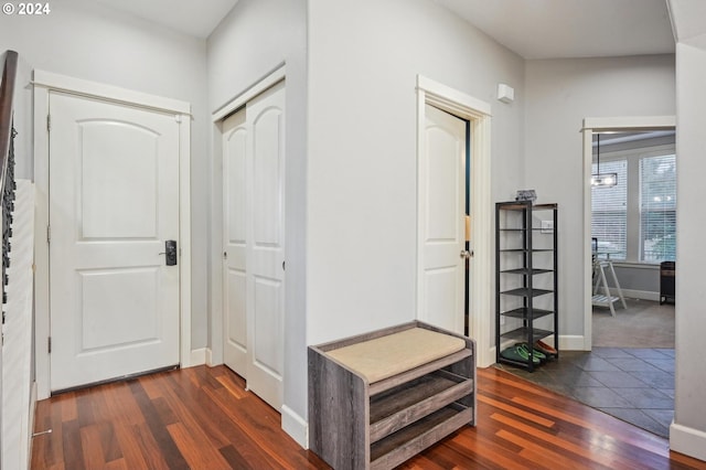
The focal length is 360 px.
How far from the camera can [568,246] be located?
352 cm

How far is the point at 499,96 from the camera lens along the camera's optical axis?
3148 millimetres

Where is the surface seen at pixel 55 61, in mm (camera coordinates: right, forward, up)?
(-2014, 2445, 1177)

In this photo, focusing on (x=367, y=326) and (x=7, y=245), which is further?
(x=367, y=326)

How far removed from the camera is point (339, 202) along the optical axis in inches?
79.8

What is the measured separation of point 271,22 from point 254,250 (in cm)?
147

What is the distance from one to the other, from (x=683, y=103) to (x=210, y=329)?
3.51m

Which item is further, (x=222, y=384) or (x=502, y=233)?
(x=502, y=233)

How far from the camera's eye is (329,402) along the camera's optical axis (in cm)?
175

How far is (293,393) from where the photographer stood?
2.03 m

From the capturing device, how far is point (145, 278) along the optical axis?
2.80 meters

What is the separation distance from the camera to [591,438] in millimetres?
1975

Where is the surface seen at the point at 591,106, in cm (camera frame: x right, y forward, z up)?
(230, 348, 124)

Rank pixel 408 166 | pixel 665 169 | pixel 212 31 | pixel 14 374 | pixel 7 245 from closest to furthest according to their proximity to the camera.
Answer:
pixel 14 374, pixel 7 245, pixel 408 166, pixel 212 31, pixel 665 169

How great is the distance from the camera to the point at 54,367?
2451 millimetres

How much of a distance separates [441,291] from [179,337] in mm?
2159

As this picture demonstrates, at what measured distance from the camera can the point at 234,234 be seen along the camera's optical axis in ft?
9.60

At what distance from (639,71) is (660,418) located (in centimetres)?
309

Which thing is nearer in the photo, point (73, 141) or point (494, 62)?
point (73, 141)

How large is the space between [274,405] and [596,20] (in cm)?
373

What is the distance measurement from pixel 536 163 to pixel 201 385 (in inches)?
139

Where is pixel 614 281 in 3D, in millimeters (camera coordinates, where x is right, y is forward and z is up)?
(4134, 5695, -740)

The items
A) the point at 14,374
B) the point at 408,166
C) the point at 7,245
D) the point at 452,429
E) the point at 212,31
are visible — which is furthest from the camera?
the point at 212,31
